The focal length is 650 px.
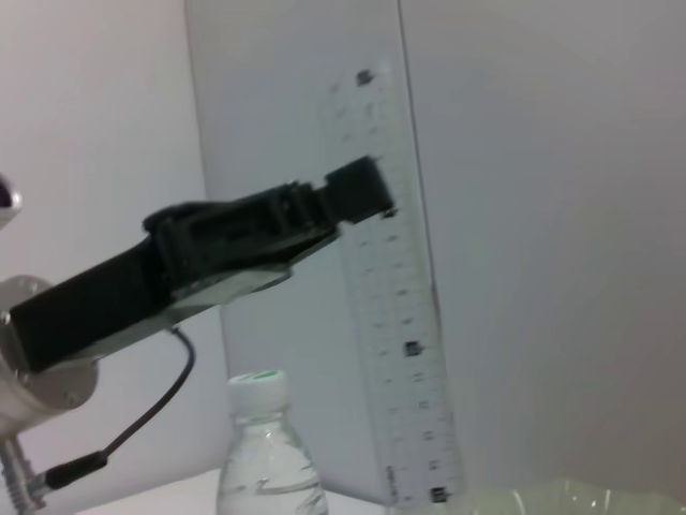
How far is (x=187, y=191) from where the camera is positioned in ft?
2.819

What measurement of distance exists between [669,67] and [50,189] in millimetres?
642

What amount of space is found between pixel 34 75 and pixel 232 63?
8.80 inches

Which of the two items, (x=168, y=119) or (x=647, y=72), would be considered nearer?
(x=647, y=72)

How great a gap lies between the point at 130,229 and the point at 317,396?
314 mm

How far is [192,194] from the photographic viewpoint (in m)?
0.863

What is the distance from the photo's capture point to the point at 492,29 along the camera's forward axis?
50.2cm

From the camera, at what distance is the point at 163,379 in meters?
0.823

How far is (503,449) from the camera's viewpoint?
1.735 feet

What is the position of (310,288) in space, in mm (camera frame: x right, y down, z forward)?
(-44, 32, 715)

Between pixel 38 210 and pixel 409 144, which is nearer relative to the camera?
pixel 409 144

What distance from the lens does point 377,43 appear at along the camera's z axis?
0.598 metres

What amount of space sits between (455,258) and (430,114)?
0.411 feet

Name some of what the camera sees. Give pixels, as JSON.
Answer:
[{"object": "long clear plastic ruler", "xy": [391, 291]}]

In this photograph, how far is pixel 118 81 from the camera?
0.814 metres

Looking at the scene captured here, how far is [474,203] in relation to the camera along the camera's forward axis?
0.531 m

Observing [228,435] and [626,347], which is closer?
[626,347]

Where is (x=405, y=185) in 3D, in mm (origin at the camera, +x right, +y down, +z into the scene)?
(50, -67, 587)
